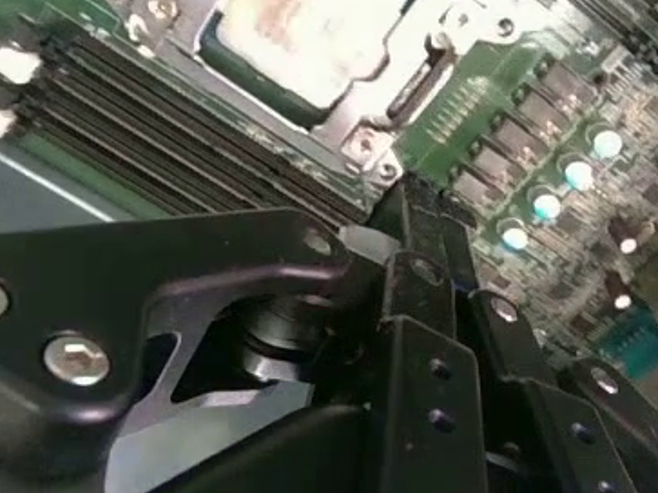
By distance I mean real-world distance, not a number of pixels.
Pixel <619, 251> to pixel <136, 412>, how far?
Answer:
18.8 cm
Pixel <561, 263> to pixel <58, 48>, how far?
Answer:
16.8 cm
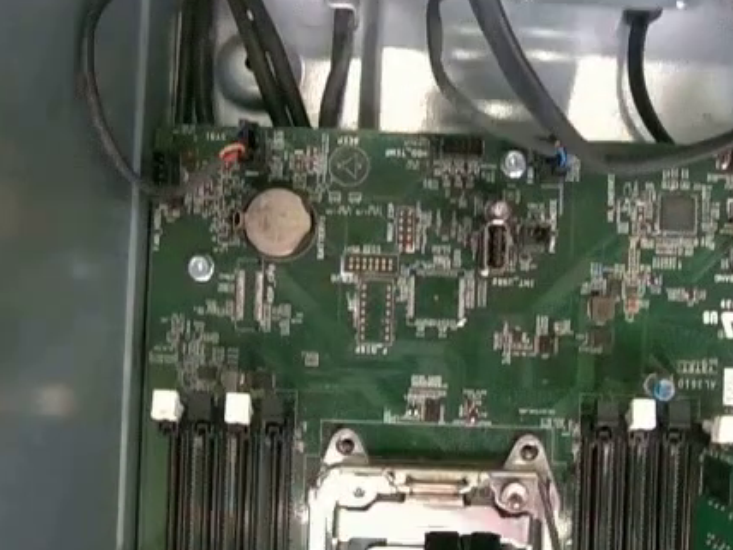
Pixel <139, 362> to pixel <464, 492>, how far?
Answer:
10.5 cm
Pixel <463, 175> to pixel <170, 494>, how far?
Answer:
13.1 cm
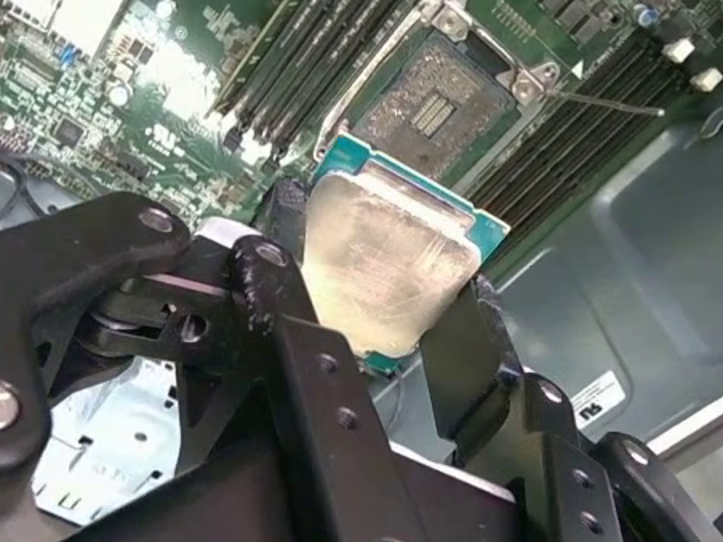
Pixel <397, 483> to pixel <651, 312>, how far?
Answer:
21.3 cm
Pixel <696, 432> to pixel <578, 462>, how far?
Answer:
13.3 cm
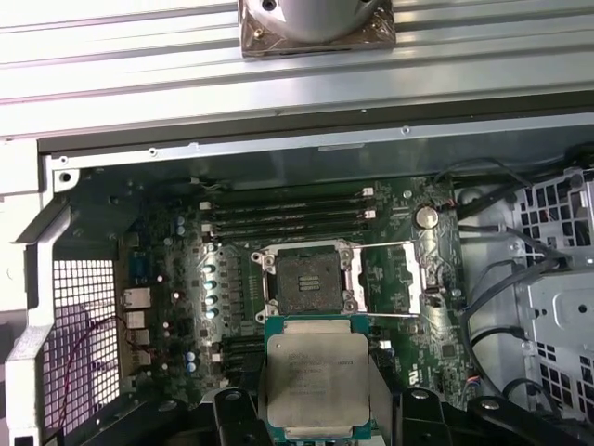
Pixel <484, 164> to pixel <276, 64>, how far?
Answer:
22.8 cm
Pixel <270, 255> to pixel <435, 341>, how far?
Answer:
17.0 cm
